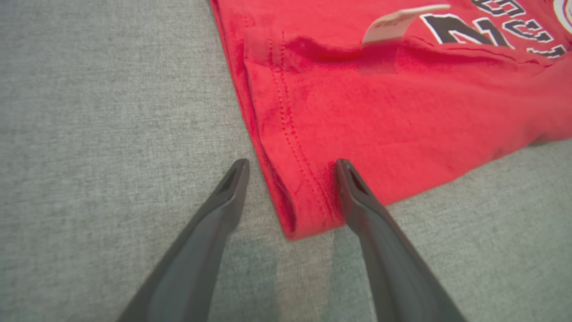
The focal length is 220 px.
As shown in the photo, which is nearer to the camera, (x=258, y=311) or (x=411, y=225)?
(x=258, y=311)

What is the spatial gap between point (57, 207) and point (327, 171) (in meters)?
0.110

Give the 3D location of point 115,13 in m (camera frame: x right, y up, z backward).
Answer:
(-0.092, 0.077, -0.113)

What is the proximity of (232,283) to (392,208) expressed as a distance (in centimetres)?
7.9

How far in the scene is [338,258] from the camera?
0.304ft

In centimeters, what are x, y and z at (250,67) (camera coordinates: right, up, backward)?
(-1.7, 4.4, -10.9)

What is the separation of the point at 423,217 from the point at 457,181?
31 millimetres

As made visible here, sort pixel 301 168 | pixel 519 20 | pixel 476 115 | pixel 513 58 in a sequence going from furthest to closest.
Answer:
pixel 519 20
pixel 513 58
pixel 476 115
pixel 301 168

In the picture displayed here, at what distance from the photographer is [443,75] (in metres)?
0.135

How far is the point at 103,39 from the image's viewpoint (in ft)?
0.349

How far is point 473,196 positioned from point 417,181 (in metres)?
0.037

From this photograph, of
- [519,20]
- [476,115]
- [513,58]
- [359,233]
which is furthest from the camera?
[519,20]

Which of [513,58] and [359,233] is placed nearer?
[359,233]

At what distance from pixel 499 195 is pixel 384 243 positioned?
104 mm

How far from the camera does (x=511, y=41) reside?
0.167 m

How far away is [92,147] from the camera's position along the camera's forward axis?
0.290 feet

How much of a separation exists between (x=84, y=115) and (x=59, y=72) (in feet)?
0.094

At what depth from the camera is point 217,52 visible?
0.376ft

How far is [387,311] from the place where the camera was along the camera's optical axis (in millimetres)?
58

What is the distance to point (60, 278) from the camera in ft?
0.239

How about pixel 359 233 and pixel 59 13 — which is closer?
pixel 359 233

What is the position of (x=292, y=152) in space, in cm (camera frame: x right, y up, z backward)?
(0.4, 0.1, -10.1)

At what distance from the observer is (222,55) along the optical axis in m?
0.114
